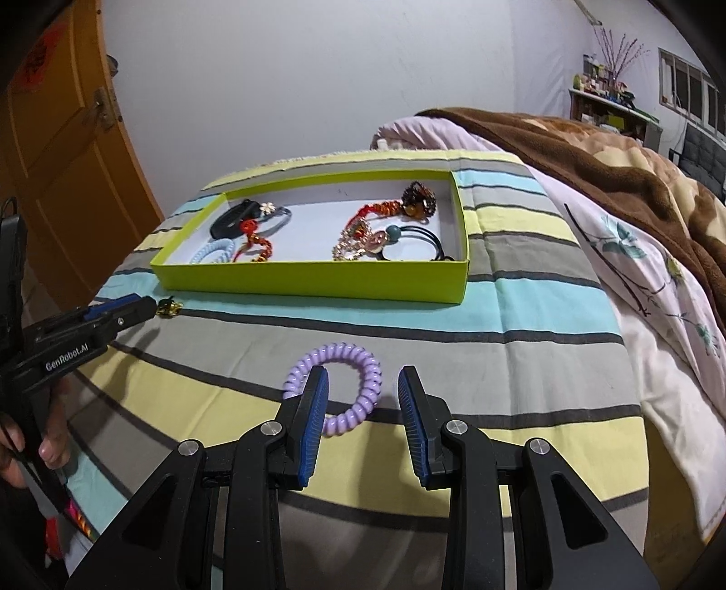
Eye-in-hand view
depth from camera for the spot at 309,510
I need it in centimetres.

The spot at 309,510 sits about 10.1 cm away.

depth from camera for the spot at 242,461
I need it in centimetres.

The spot at 242,461 sits about 6.2 cm away.

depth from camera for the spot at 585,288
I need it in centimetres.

The spot at 585,288 sits about 15.8 cm away.

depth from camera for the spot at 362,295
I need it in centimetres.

The spot at 362,295 sits about 18.2 cm away.

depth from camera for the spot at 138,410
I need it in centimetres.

The spot at 138,410 sits about 14.4 cm away.

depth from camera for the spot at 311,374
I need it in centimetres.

The spot at 311,374 sits about 11.4 cm away.

